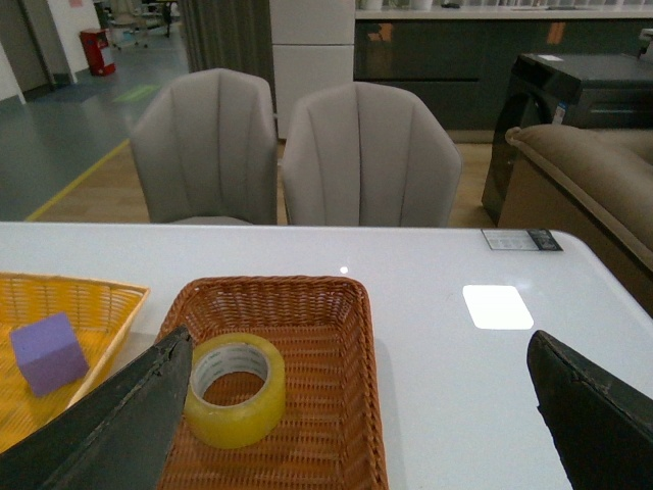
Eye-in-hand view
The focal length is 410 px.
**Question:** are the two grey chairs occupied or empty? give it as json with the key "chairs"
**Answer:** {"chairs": "empty"}

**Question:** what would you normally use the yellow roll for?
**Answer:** sticking or sealing things

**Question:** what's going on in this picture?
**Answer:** a robot gripper is over a white table that has two baskets with a few things in them, with a couple of grey chairs on the far side.

**Question:** If I'm looking through this camera, how far away is the tape at (x=235, y=391) in centimetres? Round it.
**Answer:** Looking through the camera, the tape at (x=235, y=391) is about 46 centimeters away.

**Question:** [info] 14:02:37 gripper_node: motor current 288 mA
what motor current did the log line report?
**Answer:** the log reported a motor current of 288 mA.

